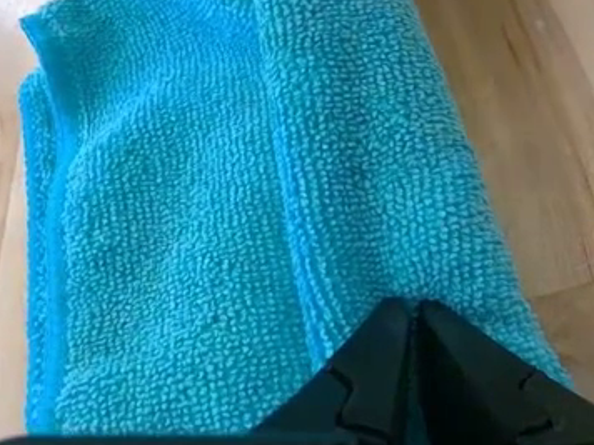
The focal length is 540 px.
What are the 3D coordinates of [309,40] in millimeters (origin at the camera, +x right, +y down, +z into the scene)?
(3, -41, 124)

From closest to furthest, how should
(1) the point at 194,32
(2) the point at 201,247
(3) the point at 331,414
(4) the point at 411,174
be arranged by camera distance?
(3) the point at 331,414, (4) the point at 411,174, (2) the point at 201,247, (1) the point at 194,32

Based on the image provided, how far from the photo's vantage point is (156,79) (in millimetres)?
157

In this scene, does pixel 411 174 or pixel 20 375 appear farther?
pixel 20 375

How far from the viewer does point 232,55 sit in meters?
0.152

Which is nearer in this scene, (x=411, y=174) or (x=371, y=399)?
(x=371, y=399)

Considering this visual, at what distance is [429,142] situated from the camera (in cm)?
10.9

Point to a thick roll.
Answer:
(361, 125)

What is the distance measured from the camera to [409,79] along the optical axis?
0.381ft

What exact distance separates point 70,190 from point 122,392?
56mm

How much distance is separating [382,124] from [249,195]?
0.122ft

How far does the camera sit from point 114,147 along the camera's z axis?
147mm

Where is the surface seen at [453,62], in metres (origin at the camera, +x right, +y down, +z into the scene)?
(0.038, -0.039, 0.128)

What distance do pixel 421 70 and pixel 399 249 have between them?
0.041 m

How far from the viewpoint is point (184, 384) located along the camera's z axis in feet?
0.379

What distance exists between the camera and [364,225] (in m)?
0.108

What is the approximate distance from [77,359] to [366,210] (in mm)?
74

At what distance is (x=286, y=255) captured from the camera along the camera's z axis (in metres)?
0.122
